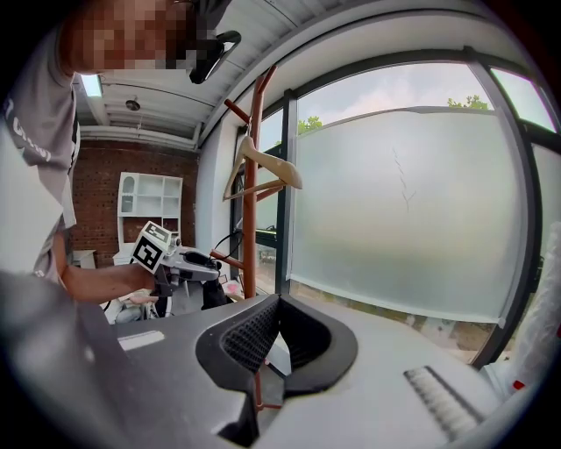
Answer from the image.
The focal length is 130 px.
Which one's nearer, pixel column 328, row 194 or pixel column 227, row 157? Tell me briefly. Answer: Pixel column 328, row 194 is nearer.
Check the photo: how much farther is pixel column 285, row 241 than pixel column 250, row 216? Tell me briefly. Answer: 75.2 cm more distance.
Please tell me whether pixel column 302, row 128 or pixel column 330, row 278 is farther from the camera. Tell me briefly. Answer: The more distant is pixel column 302, row 128.
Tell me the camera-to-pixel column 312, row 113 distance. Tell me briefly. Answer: About 98.1 cm from the camera.
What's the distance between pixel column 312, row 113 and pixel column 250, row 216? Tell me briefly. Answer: About 125.0 cm apart.
